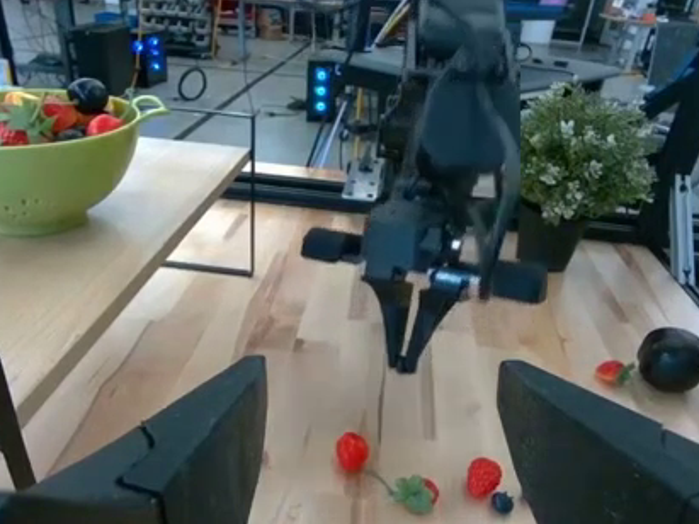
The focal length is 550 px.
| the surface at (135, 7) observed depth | 376.4 centimetres |
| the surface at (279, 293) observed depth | 49.2 centimetres |
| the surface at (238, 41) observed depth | 394.9 centimetres |
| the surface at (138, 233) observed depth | 36.6 centimetres |
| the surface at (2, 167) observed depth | 29.1 centimetres |
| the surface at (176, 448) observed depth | 6.6 centimetres |
